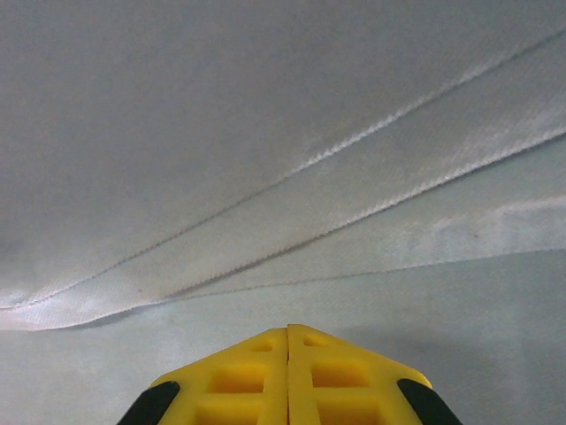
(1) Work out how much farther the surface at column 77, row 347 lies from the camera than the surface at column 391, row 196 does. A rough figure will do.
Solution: about 8 cm
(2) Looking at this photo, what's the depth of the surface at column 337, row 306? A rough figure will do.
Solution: about 13 cm
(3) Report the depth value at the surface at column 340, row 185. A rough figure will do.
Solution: about 12 cm
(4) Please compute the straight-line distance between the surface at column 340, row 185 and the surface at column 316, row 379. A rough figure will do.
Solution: about 7 cm
